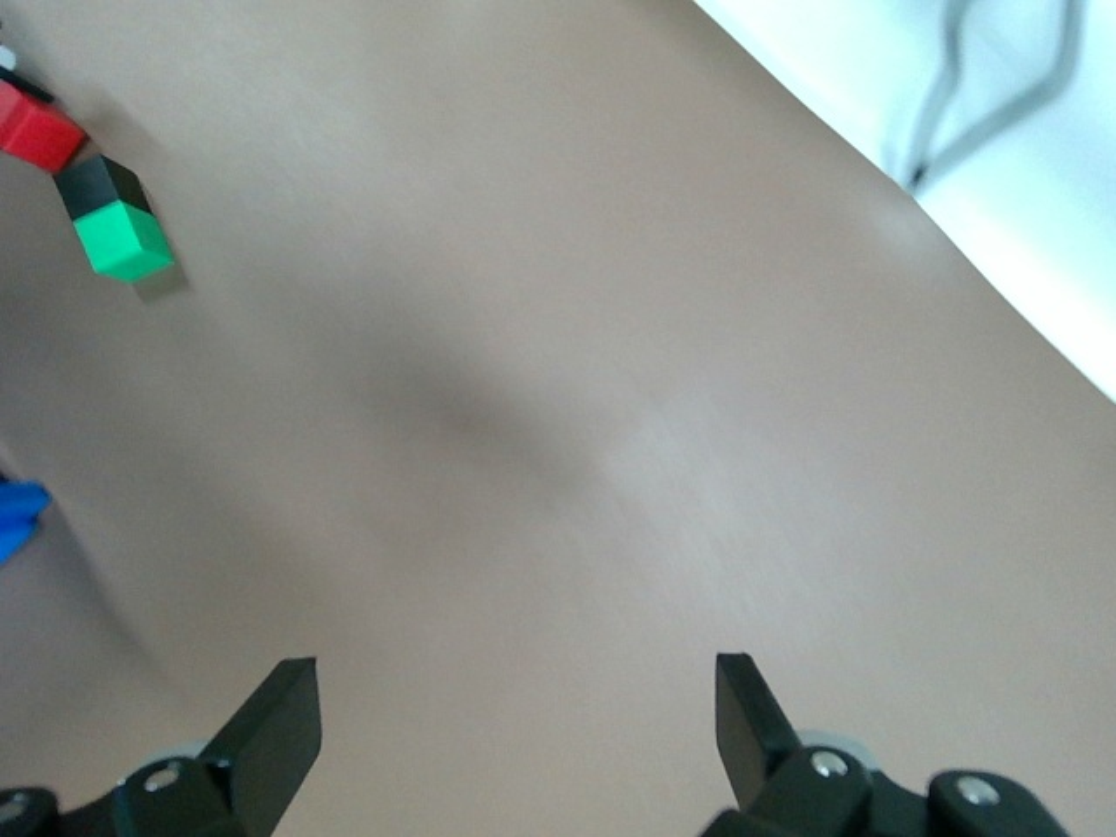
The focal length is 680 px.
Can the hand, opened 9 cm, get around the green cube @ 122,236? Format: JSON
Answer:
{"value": true}
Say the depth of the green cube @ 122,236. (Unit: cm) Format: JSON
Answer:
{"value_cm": 42.3}
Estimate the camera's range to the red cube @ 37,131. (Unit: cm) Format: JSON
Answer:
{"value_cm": 43.5}
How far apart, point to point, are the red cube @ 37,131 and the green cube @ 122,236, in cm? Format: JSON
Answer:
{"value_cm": 9.6}
